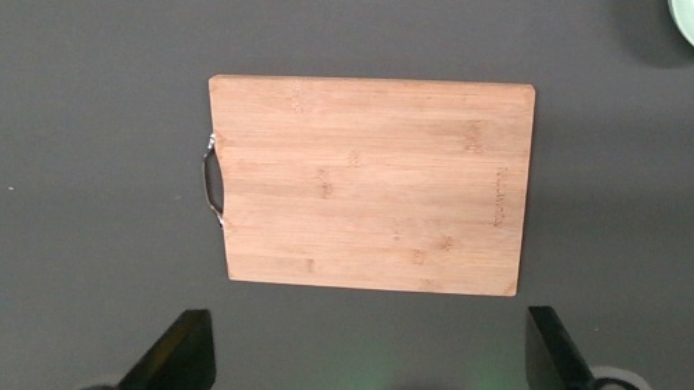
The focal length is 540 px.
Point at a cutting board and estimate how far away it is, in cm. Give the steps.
Location: (365, 183)
Endpoints: (223, 179), (526, 190)
Apparent size = sqrt((526 - 223)**2 + (190 - 179)**2) = 303 px
Actual size ~ 32.6 cm
Depth = focal length * actual size / apparent size = 540 * 32.6 / 303 = 58.1 cm
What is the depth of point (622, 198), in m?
0.569
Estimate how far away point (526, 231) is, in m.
0.589
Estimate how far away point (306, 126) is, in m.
0.558
